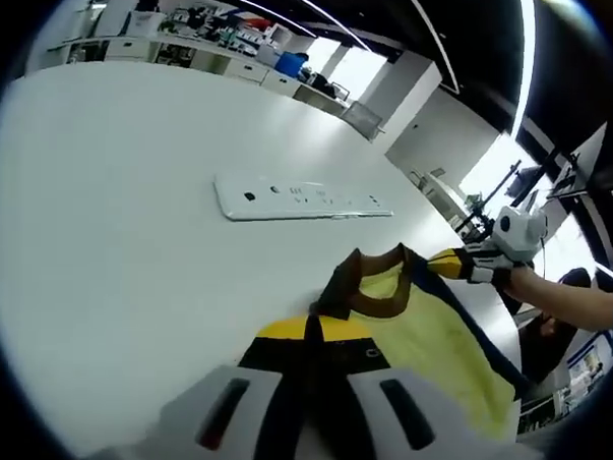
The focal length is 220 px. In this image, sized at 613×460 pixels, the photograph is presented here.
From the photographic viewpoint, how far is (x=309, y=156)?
0.34m

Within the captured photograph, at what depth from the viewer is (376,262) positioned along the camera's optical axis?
200mm

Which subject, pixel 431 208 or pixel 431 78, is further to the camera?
pixel 431 78

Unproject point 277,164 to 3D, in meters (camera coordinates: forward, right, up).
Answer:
(0.264, -0.038, 0.084)

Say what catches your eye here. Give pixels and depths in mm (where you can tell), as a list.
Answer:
- white table [109, 221]
- yellow garment [427, 342]: 166 mm
- brown collar [370, 304]: 164 mm
- long white power strip [301, 197]: 237 mm

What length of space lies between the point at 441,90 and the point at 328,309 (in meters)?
5.58

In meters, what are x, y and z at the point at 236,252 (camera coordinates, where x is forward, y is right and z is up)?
(0.146, -0.050, -0.016)

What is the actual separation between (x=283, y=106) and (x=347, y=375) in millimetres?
621

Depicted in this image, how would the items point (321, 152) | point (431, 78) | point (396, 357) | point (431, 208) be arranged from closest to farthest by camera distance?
point (396, 357) → point (321, 152) → point (431, 208) → point (431, 78)

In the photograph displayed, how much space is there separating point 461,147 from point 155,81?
16.404 feet

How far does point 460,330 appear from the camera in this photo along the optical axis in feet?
0.62

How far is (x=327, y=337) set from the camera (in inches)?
3.51

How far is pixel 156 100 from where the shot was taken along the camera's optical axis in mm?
227

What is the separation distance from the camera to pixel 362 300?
0.531 ft

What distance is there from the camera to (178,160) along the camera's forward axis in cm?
17.4

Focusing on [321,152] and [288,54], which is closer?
[321,152]

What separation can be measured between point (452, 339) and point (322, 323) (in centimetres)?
19.8

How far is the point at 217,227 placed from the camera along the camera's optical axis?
5.96 inches
